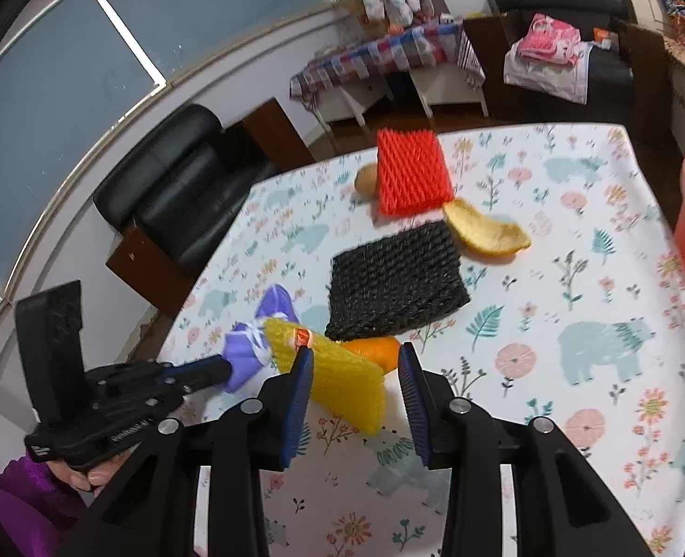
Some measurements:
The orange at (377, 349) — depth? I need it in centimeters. roughly 16.1 cm
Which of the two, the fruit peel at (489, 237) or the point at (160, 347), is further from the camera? the point at (160, 347)
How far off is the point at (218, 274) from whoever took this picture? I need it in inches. roughly 13.6 in
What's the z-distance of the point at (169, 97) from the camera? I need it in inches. roughly 46.3 in
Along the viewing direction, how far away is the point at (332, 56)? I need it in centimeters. roughly 144.4 cm
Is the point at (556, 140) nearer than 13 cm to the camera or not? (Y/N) N
